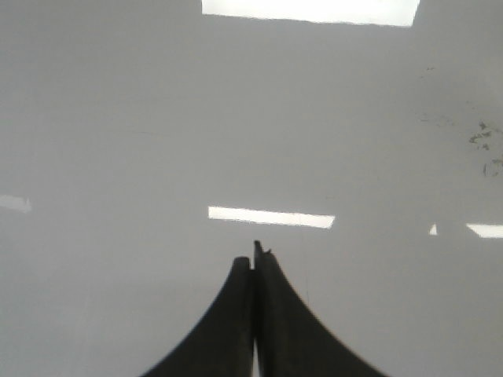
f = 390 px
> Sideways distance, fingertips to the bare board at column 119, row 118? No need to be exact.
Left 136 millimeters
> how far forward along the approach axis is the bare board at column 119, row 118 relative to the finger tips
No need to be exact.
289 millimeters
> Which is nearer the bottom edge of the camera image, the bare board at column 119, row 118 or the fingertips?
The fingertips
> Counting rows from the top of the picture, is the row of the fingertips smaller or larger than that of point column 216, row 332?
Smaller
